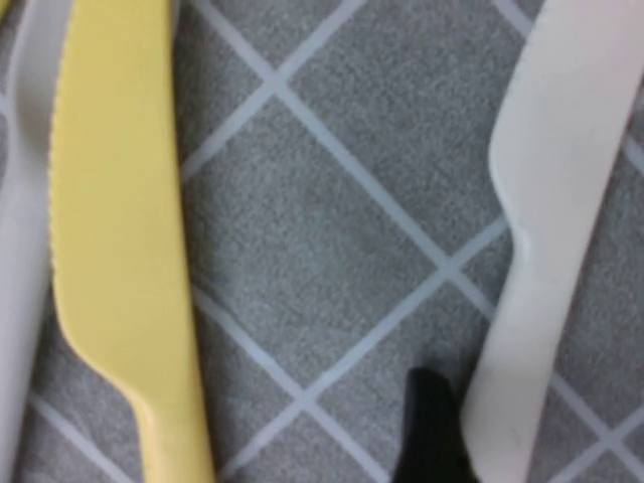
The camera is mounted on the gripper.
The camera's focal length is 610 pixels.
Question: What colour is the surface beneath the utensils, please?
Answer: Grey with paler lines

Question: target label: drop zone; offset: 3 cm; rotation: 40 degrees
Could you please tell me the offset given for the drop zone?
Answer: 3 cm

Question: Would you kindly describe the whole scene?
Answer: Several knife-shaped utensils lie on a speckled grey surface crossed by pale diagonal lines. A yellow one overlaps a pale utensil on the left, and a whitish one lies on the right. A dark, blurry object, possibly part of the gripper, pokes in at the bottom edge.

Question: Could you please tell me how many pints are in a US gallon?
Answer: There are eight US pints in a US gallon.

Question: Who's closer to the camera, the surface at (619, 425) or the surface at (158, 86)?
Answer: surface at (158, 86)

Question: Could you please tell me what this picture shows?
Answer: It shows a close-up view of plastic-looking knives in yellow and pale colours lying on a grey surface with a grid of light lines.

